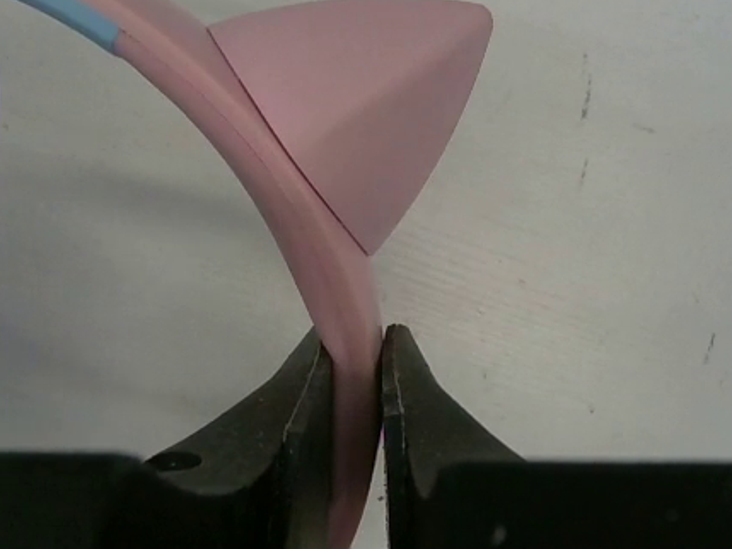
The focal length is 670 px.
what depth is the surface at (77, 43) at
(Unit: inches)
about 13.3 inches
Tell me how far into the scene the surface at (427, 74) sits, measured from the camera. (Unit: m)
about 0.117 meters
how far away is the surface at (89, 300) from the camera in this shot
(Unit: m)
about 0.327 meters
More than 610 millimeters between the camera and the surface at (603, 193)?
no
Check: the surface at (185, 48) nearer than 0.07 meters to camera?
no
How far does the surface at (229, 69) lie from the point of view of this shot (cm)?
about 11.2 centimeters
